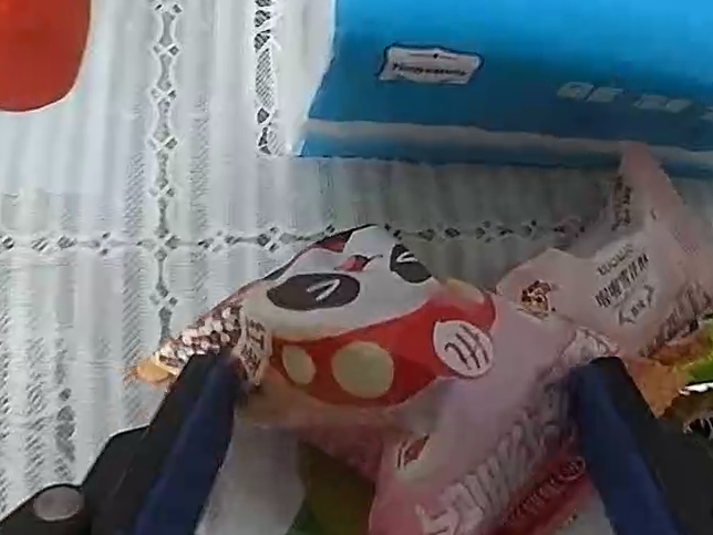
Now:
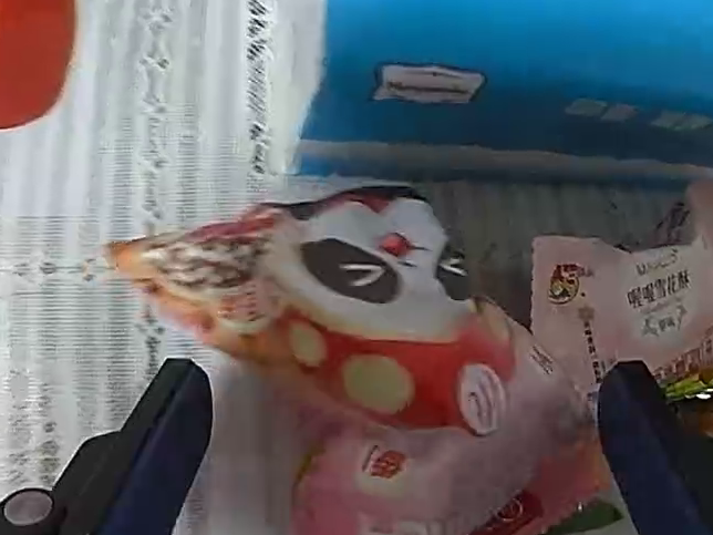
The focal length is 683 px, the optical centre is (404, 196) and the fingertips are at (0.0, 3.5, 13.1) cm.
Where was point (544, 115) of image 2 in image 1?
[535, 97]
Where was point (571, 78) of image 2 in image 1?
[562, 61]
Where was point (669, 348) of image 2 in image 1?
[637, 335]
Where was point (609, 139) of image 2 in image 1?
[596, 120]
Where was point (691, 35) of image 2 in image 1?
[673, 25]
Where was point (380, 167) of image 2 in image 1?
[379, 148]
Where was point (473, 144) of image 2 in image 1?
[468, 125]
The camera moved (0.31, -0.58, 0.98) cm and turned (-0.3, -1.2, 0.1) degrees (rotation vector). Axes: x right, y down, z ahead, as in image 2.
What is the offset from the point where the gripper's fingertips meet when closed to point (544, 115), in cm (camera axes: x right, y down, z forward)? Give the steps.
In image 1: (535, 97)
Lens distortion: small
Without the rotation = (535, 97) rotated by (0.3, 1.2, -0.1) degrees = (550, 93)
Disparity in y = 93 - 115 = -22 px
Pixels from centre = 93 - 196 = -103 px
Depth = (focal length · move down - pixels from centre · move ahead) / disparity = (683 · (-0.58) - (-103) · 0.98) / (-22) = (-396.14 - (-100.94)) / (-22) = -295.2 / (-22) = 13.4 cm
Right of the camera = (x - centre x) · depth / focal length = (544 - 404) · 13.4 / 683 = 2.7 cm
Down from the camera = (y - centre y) · depth / focal length = (115 - 196) · 13.4 / 683 = -1.6 cm
From the fingertips = (right, down, depth) - fingertips = (2.7, -1.6, 13.4) - (0.0, 3.5, 13.1) = (2.7, -5.1, 0.3) cm
Would the fingertips close on that exact spot? no
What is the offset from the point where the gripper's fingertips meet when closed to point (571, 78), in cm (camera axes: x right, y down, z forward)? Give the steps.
In image 1: (562, 61)
Lens distortion: small
Without the rotation = (562, 61) rotated by (0.3, 1.2, -0.1) degrees = (577, 56)
Disparity in y = 56 - 78 = -22 px
Pixels from centre = 56 - 196 = -140 px
Depth = (focal length · move down - pixels from centre · move ahead) / disparity = (683 · (-0.58) - (-140) · 0.98) / (-22) = (-396.14 - (-137.2)) / (-22) = -258.94 / (-22) = 11.8 cm
Right of the camera = (x - centre x) · depth / focal length = (571 - 404) · 11.8 / 683 = 2.9 cm
Down from the camera = (y - centre y) · depth / focal length = (78 - 196) · 11.8 / 683 = -2.0 cm
From the fingertips = (right, down, depth) - fingertips = (2.9, -2.0, 11.8) - (0.0, 3.5, 13.1) = (2.9, -5.5, -1.3) cm
Would the fingertips close on that exact spot? no
